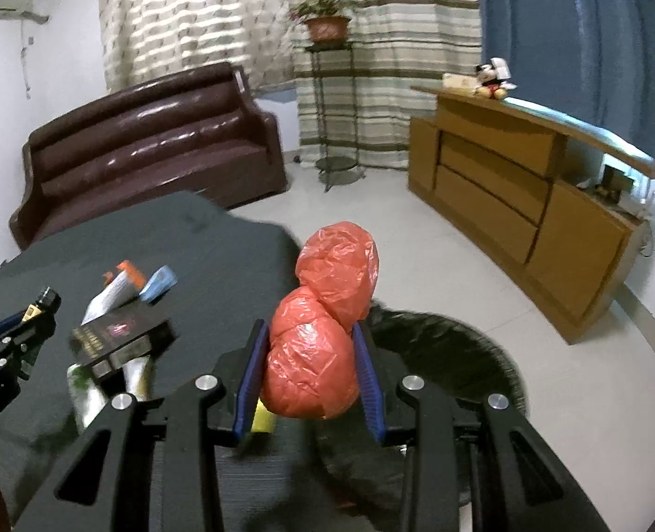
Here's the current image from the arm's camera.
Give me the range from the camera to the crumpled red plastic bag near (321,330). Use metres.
Around 0.10 m
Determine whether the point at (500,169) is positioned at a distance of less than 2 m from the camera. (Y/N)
Y
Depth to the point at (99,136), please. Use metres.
Around 1.30 m
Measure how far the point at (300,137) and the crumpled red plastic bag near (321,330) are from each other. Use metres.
Around 2.11 m
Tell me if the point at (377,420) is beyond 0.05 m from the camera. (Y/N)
Y
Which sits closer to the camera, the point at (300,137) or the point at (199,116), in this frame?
The point at (199,116)
